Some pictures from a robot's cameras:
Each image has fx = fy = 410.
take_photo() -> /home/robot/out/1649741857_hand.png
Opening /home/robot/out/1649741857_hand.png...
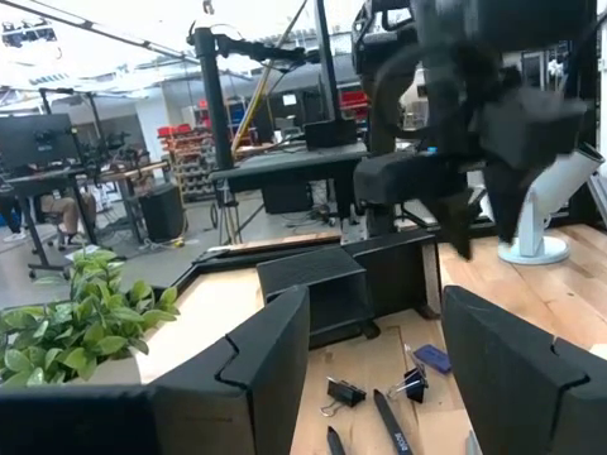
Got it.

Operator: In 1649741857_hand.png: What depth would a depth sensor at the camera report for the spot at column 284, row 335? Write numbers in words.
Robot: seventy-seven millimetres
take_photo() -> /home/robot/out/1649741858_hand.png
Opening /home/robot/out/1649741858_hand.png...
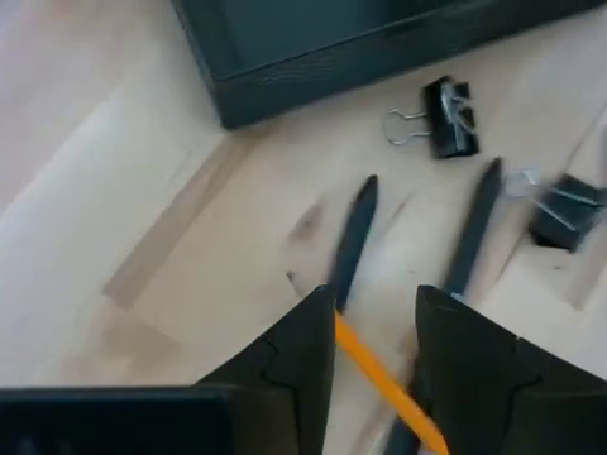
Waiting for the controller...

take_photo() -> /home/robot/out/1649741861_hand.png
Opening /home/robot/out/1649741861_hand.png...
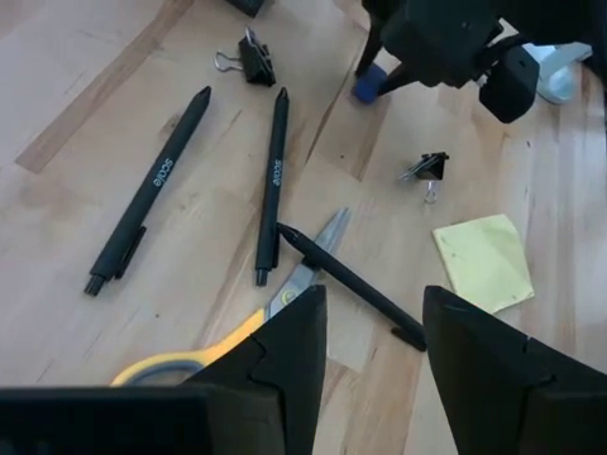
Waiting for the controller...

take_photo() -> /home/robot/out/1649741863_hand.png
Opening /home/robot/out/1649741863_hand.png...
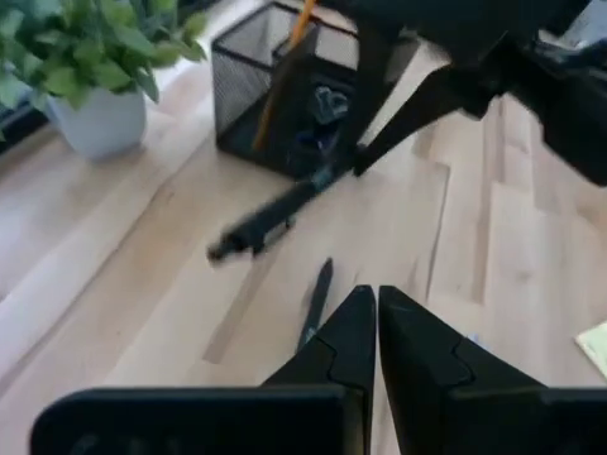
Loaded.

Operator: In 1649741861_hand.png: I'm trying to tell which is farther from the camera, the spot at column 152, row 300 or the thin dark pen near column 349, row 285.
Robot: the thin dark pen near column 349, row 285
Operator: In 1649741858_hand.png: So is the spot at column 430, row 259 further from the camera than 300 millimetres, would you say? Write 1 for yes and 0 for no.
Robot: 0
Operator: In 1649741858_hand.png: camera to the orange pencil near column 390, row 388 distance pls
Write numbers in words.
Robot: one hundred fifty-one millimetres
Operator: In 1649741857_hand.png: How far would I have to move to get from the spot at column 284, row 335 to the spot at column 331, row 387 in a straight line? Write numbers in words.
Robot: two hundred seventy-eight millimetres
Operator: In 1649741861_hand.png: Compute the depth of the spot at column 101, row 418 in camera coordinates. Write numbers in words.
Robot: thirty-six millimetres
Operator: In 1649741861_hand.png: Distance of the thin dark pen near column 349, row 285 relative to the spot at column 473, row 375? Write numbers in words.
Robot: one hundred eighty-eight millimetres
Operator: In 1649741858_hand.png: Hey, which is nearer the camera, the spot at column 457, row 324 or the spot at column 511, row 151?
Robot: the spot at column 457, row 324
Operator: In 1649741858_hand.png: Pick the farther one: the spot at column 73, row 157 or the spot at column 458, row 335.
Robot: the spot at column 73, row 157
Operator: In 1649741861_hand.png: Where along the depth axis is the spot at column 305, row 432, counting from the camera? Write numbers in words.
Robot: seventy-five millimetres
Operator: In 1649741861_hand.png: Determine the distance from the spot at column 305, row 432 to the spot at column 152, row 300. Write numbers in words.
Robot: one hundred sixty-one millimetres
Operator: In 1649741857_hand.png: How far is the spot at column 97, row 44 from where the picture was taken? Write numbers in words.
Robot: three thousand four hundred thirty-four millimetres
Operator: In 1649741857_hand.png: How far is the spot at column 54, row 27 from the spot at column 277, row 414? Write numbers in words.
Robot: four thousand one hundred forty-one millimetres
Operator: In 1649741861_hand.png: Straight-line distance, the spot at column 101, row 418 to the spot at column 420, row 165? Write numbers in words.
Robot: three hundred fourteen millimetres
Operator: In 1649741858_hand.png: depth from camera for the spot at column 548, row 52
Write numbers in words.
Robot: one hundred eighty-eight millimetres
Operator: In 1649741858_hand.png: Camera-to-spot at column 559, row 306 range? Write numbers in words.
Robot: one hundred seventy-nine millimetres
